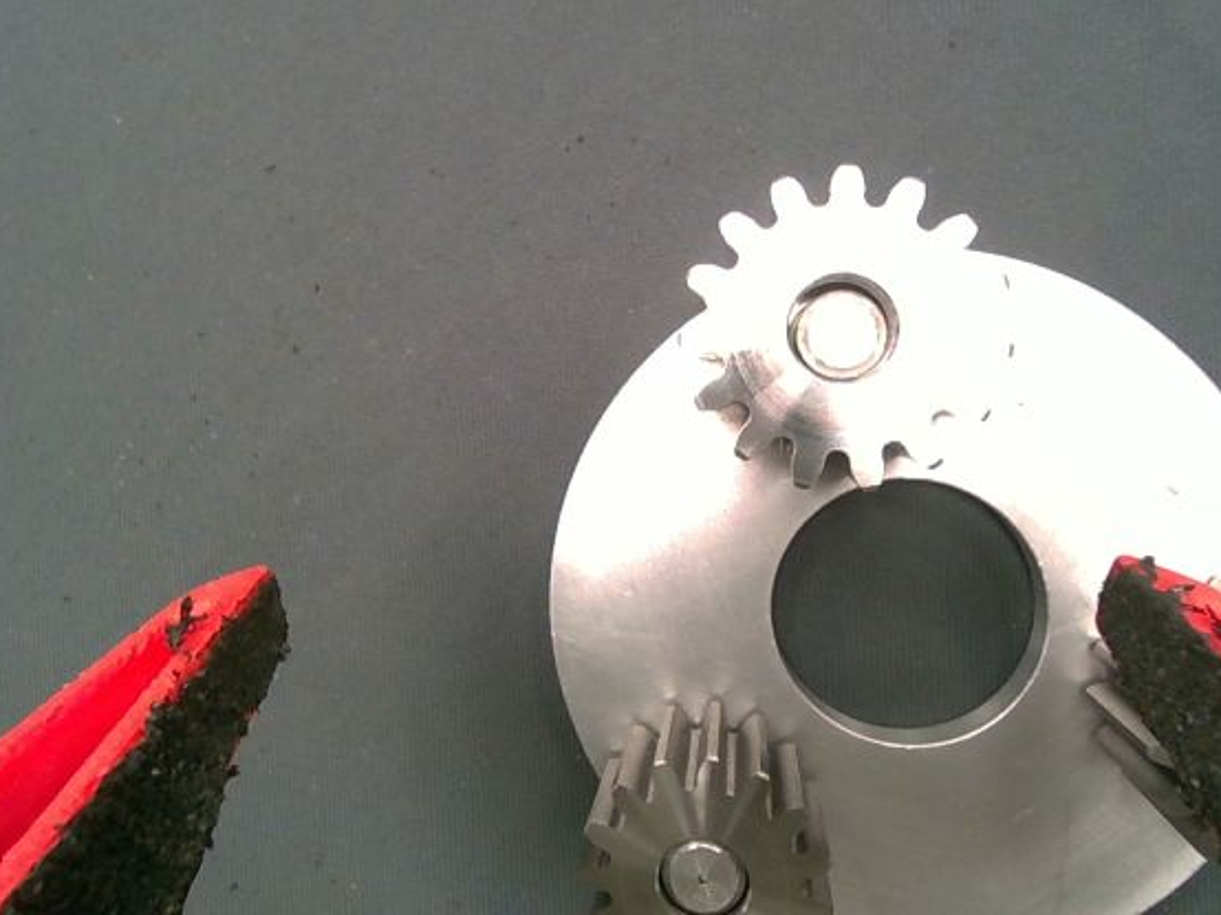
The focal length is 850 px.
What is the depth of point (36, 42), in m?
0.190
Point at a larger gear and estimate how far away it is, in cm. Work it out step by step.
Pixel: (851, 331)
Endpoints: (839, 168), (862, 485)
Span in the image = √((862 - 839)² + (485 - 168)²) = 318 px
Real span ≈ 4.6 cm
Distance = focal length · real span / span in the image = 850 · 4.6 / 318 = 12.3 cm
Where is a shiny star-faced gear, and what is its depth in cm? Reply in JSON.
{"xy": [699, 838], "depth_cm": 12.8}
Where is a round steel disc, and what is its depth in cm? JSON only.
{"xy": [657, 587], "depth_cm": 16.1}
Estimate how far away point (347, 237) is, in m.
0.180
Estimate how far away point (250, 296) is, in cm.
18.3
